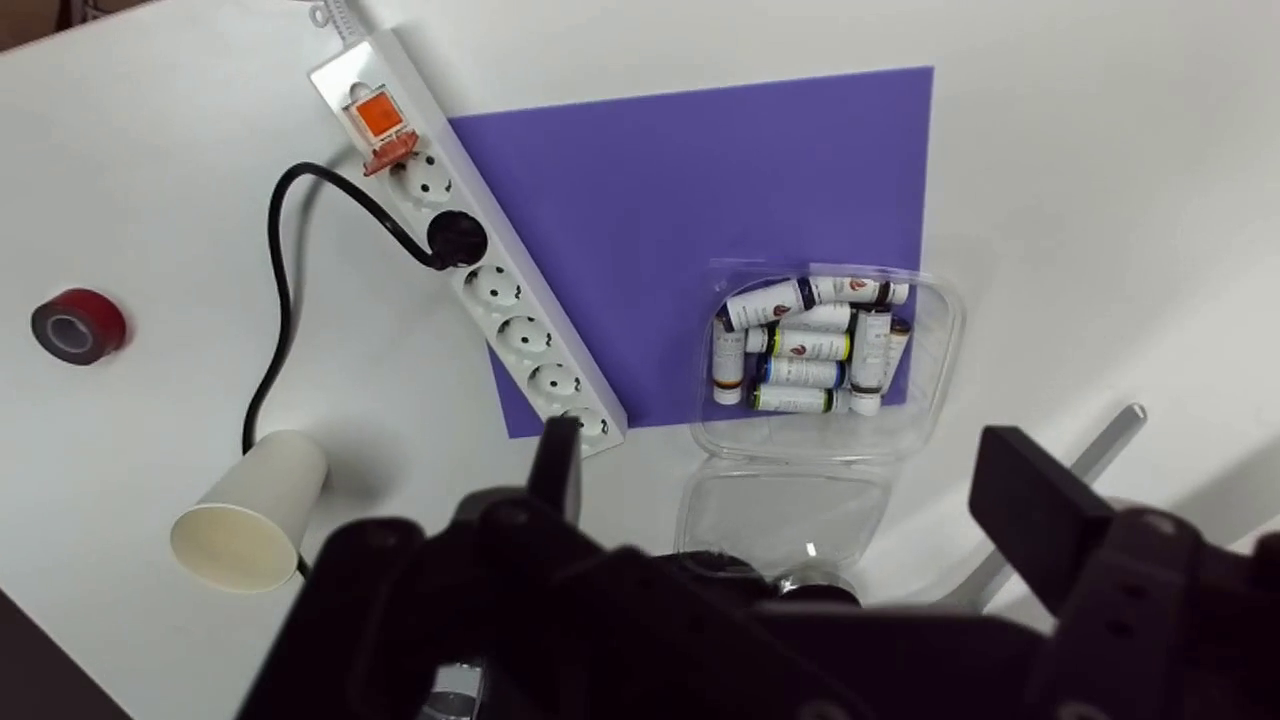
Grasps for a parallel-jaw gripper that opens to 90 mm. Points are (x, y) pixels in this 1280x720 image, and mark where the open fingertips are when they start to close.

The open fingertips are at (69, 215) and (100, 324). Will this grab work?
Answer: No

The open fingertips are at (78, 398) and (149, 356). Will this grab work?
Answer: No

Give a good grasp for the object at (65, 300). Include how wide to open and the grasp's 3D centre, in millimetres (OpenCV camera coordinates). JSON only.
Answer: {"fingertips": [[44, 284], [125, 359]], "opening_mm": 73, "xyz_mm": [-418, -30, 551]}

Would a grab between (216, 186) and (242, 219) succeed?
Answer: No

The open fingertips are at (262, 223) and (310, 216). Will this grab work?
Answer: Yes

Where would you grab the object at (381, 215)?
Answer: [[271, 163], [308, 209]]

